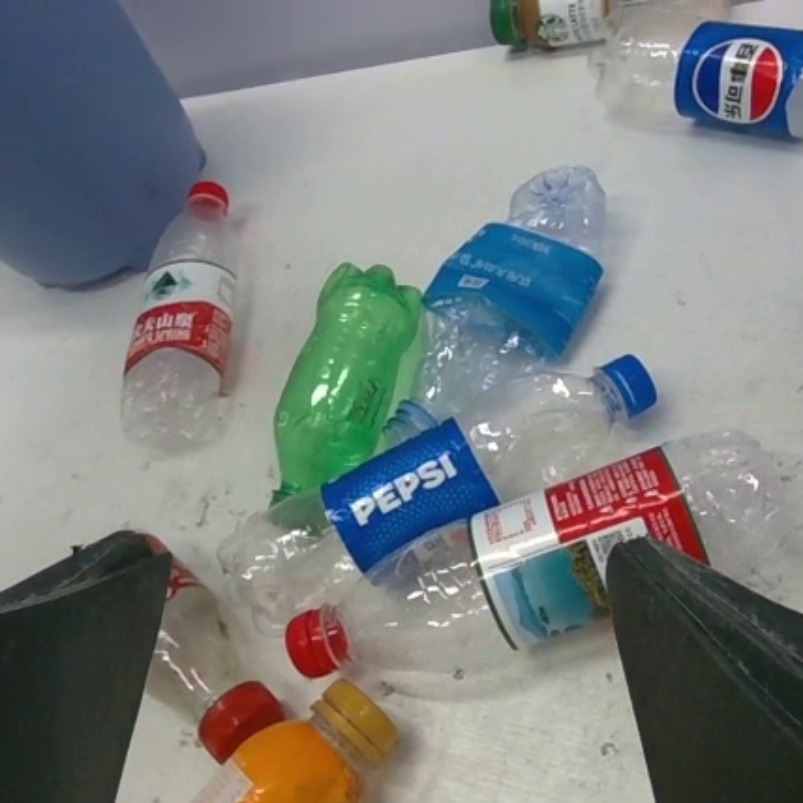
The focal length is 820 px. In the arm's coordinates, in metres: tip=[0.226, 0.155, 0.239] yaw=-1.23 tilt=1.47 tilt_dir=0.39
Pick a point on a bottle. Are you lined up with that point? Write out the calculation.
Bottle: at (175, 361)
Going straight down, the gripper lands at: (620, 792)
Error right in the picture ≈ -0.238 m
Error up in the picture ≈ 0.273 m
Picture right, in the arm's axes = (cos(yaw), sin(yaw)) = (cos(-1.23), sin(-1.23)) = (0.334, -0.942)
Picture up, in the arm's axes = (-sin(yaw), cos(yaw)) = (0.942, 0.334)
Move = error right * picture right + error up * picture up = -0.238 * (0.334, -0.942) + 0.273 * (0.942, 0.334) = (0.178, 0.315) m
Goal = tip + move = (0.226, 0.155) + (0.178, 0.315) = (0.404, 0.470) m
Length of the move = sqrt(0.178^2 + 0.315^2) = 0.362 m
Lined up (within 0.02 m)? 0.362 >= 0.02, so no
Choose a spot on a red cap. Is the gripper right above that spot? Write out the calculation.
Red cap: at (248, 708)
Going straight down, the gripper lands at: (620, 792)
Error right in the picture ≈ -0.163 m
Error up in the picture ≈ 0.044 m
Picture right, in the arm's axes = (cos(yaw), sin(yaw)) = (cos(-1.23), sin(-1.23)) = (0.334, -0.942)
Picture up, in the arm's axes = (-sin(yaw), cos(yaw)) = (0.942, 0.334)
Move = error right * picture right + error up * picture up = -0.163 * (0.334, -0.942) + 0.044 * (0.942, 0.334) = (-0.013, 0.168) m
Goal = tip + move = (0.226, 0.155) + (-0.013, 0.168) = (0.213, 0.323) m
Length of the move = sqrt((-0.013)^2 + 0.168^2) = 0.169 m
Lined up (within 0.02 m)? 0.169 >= 0.02, so no
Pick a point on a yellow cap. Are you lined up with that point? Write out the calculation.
Yellow cap: at (348, 708)
Going straight down, the gripper lands at: (620, 792)
Error right in the picture ≈ -0.108 m
Error up in the picture ≈ 0.036 m
Picture right, in the arm's axes = (cos(yaw), sin(yaw)) = (cos(-1.23), sin(-1.23)) = (0.334, -0.942)
Picture up, in the arm's axes = (-sin(yaw), cos(yaw)) = (0.942, 0.334)
Move = error right * picture right + error up * picture up = -0.108 * (0.334, -0.942) + 0.036 * (0.942, 0.334) = (-0.002, 0.114) m
Goal = tip + move = (0.226, 0.155) + (-0.002, 0.114) = (0.224, 0.269) m
Length of the move = sqrt((-0.002)^2 + 0.114^2) = 0.114 m
Lined up (within 0.02 m)? 0.114 >= 0.02, so no
